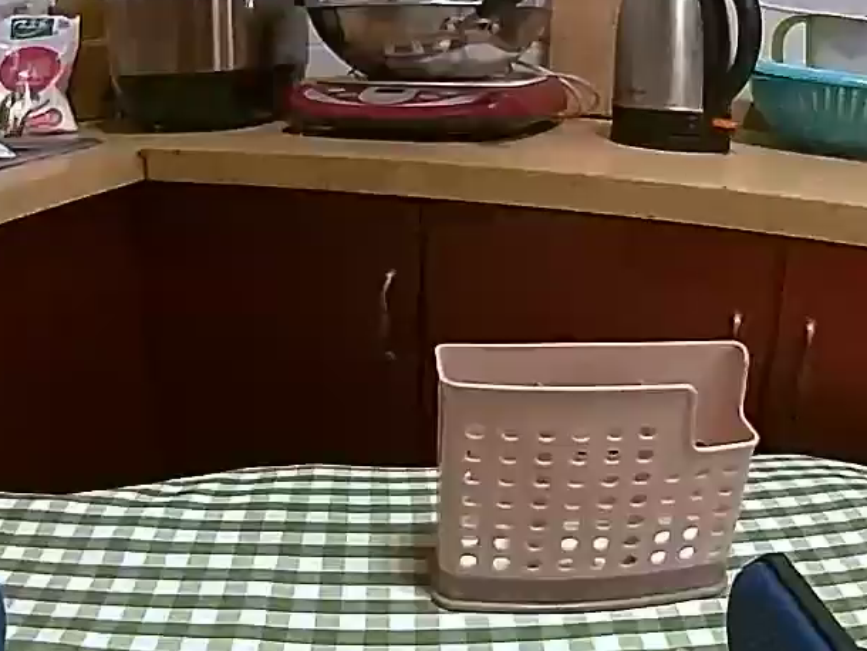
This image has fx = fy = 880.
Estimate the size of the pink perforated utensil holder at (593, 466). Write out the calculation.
Actual size ≈ 15.6 cm
Opposite edges: (592, 343), (595, 604)
Size in the image = √((595 - 592)² + (604 - 343)²) = 261 px
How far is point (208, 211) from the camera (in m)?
1.005
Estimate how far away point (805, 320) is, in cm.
76.9
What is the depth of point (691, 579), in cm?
49.2
